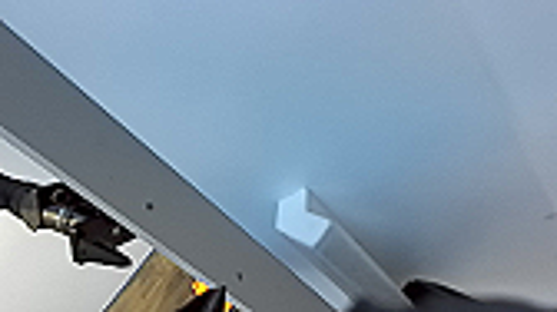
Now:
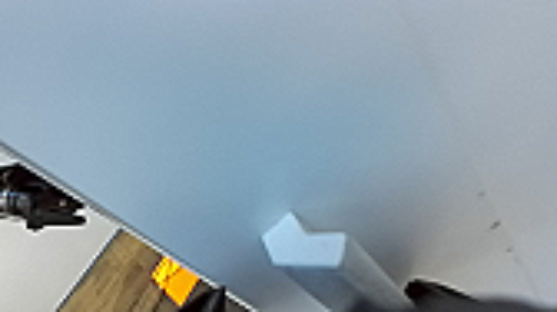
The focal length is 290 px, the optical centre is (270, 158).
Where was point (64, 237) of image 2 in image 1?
hidden
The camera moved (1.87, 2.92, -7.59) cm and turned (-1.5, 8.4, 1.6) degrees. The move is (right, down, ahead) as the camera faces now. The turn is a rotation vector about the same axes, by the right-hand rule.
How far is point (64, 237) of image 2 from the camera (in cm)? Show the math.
Same point in image 1: hidden, so can't triangulate
Depth by eye ≈ 192.4 cm
